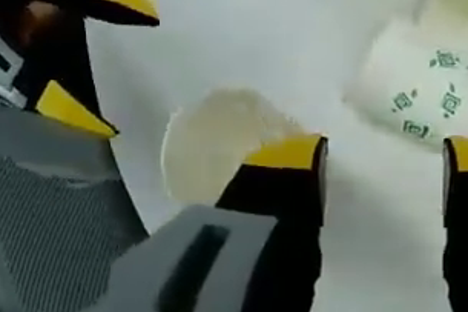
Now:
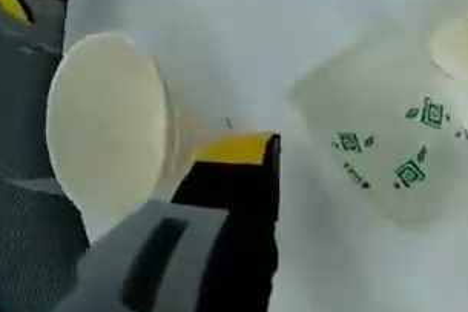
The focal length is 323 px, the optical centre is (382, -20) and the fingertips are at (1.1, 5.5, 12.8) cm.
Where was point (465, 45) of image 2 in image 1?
[446, 20]
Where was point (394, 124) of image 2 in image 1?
[424, 76]
